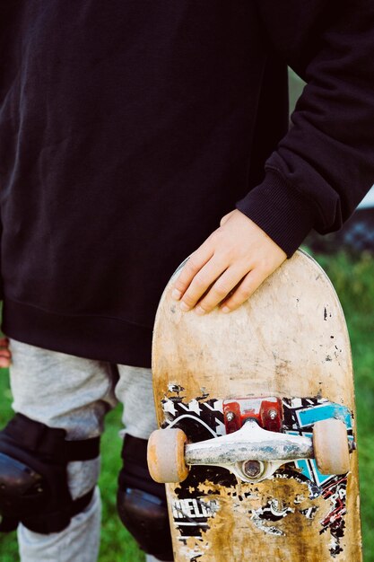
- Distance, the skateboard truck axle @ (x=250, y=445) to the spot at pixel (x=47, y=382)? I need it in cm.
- 34.7 centimeters.
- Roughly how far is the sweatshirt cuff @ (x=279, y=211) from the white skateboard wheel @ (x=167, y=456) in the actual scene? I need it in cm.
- 27.8 centimeters.
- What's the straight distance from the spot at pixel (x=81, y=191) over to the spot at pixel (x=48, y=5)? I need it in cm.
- 20.6 centimeters.
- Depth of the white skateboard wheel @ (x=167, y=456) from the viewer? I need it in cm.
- 94.9 centimeters.
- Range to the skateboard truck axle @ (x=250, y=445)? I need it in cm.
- 94.0 centimeters.
